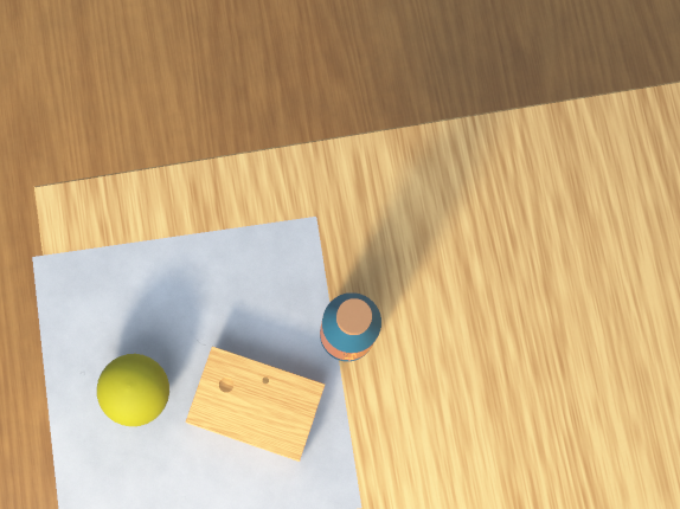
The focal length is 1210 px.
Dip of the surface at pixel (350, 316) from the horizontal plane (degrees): 0
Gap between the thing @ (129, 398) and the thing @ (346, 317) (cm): 14.7
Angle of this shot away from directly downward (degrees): 11
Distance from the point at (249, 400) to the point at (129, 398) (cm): 11.2
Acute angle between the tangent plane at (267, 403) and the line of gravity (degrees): 90
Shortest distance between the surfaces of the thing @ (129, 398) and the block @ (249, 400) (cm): 2.1
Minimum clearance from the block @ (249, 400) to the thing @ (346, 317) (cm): 2.8
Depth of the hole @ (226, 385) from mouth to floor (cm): 0.5
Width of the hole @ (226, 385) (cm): 1.4
